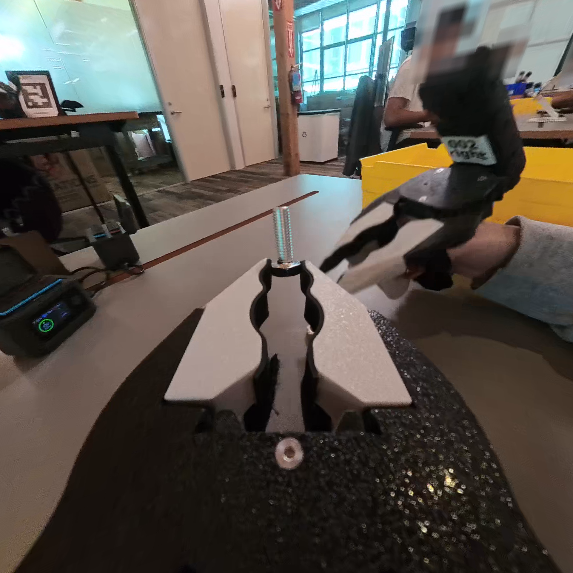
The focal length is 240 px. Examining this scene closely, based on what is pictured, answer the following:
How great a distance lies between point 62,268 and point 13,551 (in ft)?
1.163

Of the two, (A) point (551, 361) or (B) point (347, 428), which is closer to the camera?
(B) point (347, 428)

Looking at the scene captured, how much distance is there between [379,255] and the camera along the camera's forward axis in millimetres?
192

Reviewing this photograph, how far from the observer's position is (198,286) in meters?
0.316

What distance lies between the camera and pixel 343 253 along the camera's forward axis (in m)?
0.225

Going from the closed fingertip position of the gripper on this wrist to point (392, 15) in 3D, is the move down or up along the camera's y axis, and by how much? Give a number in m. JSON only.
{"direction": "up", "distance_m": 4.987}

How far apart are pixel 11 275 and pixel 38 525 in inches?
9.14

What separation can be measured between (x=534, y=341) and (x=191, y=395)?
0.287 metres

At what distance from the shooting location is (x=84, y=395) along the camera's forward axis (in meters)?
0.199

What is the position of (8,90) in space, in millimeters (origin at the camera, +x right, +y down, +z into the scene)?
(-1438, -1011, 1242)

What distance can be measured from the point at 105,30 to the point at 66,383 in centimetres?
419.9

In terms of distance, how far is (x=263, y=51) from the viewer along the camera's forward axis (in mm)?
4076

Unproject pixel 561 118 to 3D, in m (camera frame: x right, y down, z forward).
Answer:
(1.582, -0.963, 1.382)

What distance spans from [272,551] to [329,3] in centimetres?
679.4

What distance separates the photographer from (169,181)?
3.770 metres

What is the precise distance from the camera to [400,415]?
0.061 m

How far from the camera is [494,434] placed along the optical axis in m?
0.157

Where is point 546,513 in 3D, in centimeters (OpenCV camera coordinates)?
(13.6, 11.9, 12.6)

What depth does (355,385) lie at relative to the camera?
0.067m

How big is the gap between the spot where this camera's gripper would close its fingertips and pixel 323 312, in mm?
66

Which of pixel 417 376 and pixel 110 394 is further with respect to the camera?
pixel 110 394

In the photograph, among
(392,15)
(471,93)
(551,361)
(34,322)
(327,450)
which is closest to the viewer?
(327,450)

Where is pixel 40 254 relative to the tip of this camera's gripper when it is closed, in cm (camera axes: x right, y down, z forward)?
(-36.1, -3.1, 20.1)

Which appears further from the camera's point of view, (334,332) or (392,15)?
(392,15)

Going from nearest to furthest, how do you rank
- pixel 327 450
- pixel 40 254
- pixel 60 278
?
pixel 327 450 → pixel 60 278 → pixel 40 254

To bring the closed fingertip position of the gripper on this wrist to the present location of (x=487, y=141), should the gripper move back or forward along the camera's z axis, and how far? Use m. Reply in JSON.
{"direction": "forward", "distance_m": 0.020}

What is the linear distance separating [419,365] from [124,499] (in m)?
0.077
